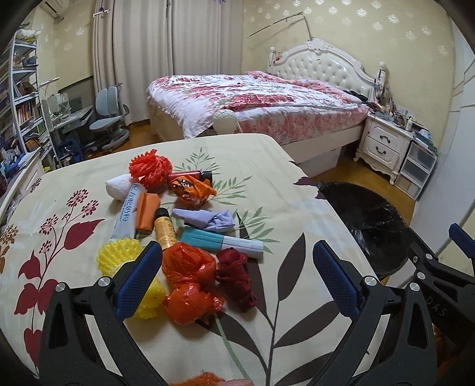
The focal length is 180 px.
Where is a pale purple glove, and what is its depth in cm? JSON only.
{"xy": [220, 223], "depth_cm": 20.7}
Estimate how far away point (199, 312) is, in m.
0.12
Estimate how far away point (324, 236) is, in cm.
21.7
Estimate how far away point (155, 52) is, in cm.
191.1
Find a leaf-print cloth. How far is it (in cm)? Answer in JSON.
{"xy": [300, 322], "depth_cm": 13.4}
